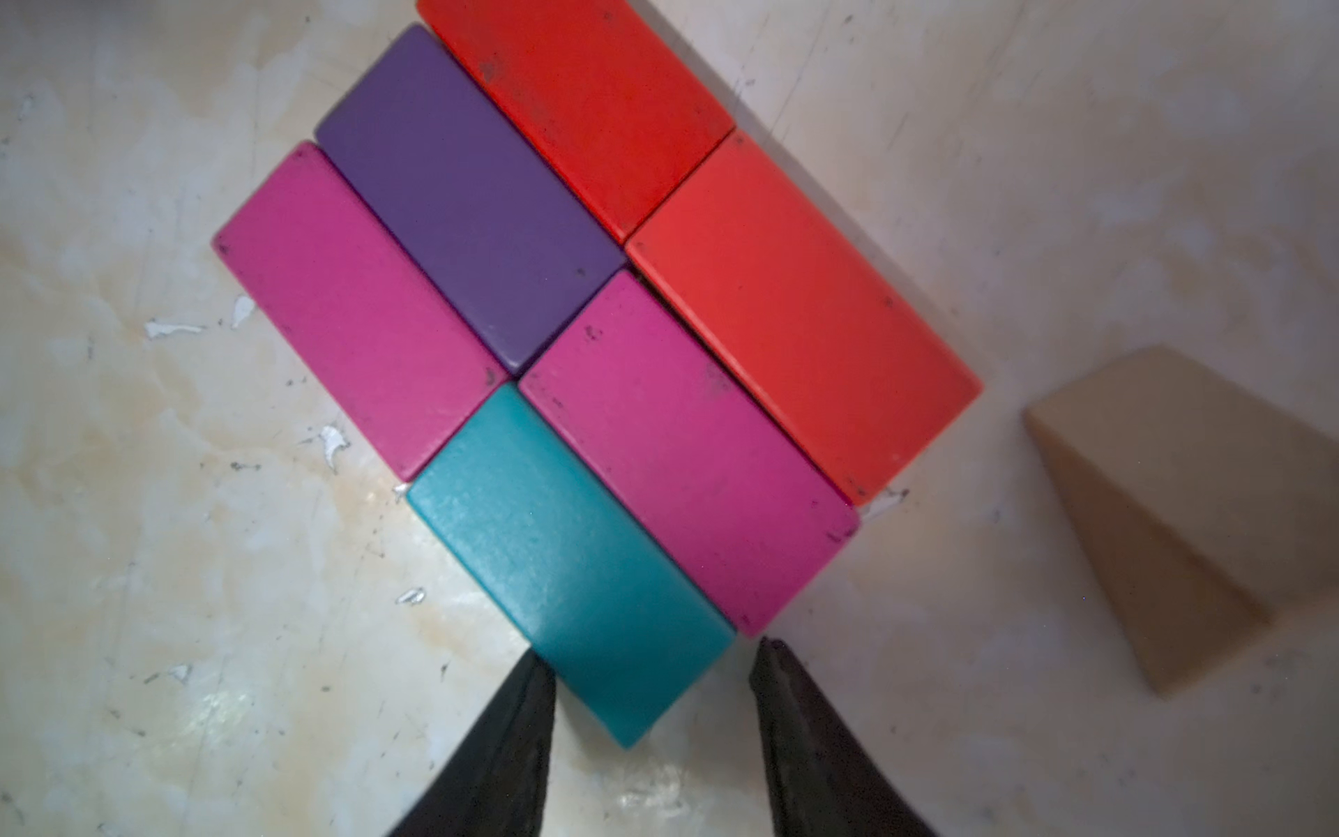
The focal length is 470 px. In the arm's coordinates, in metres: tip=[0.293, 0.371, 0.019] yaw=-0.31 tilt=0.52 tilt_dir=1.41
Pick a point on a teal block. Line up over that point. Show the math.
Teal block: at (565, 558)
Spot straight below the gripper: (656, 670)
Error right in the picture ≈ -0.016 m
Error up in the picture ≈ 0.024 m
Picture right, in the arm's axes = (cos(yaw), sin(yaw)) = (cos(-0.31), sin(-0.31)) = (0.952, -0.305)
Picture up, in the arm's axes = (-sin(yaw), cos(yaw)) = (0.305, 0.952)
Move = error right × picture right + error up × picture up = -0.016 × (0.952, -0.305) + 0.024 × (0.305, 0.952) = (-0.008, 0.028) m
New position = tip + move = (0.293, 0.371) + (-0.008, 0.028) = (0.285, 0.399) m
Length of the move = √((-0.008)² + 0.028²) = 0.029 m
Lined up to begin with (within 0.02 m)? 0.029 ≥ 0.02, so no
